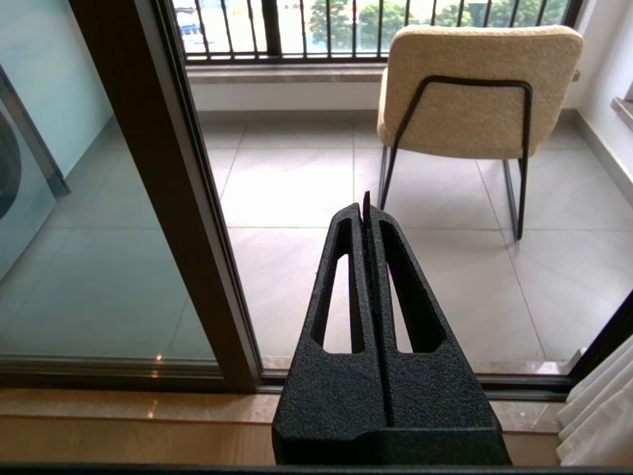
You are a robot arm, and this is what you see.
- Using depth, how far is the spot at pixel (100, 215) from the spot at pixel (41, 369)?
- 0.74 m.
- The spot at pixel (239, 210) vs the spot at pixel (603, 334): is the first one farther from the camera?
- Yes.
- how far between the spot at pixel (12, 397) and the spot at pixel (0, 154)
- 0.93 m.
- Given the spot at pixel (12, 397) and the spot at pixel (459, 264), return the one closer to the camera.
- The spot at pixel (12, 397).
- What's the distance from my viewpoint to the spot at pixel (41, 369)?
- 1.24 m.
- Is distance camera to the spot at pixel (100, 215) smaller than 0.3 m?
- No.
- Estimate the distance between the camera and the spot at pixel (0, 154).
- 0.69 m.
